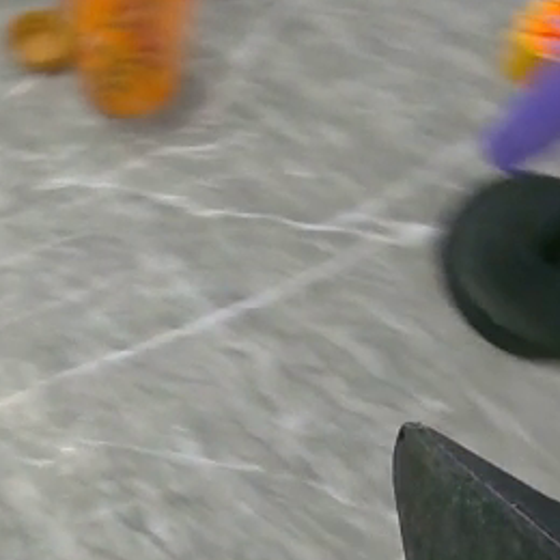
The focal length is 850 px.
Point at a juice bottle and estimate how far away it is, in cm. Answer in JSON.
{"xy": [132, 14], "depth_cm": 42.6}
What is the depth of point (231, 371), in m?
0.444
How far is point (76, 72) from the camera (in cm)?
50.9
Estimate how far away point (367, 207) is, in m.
0.487
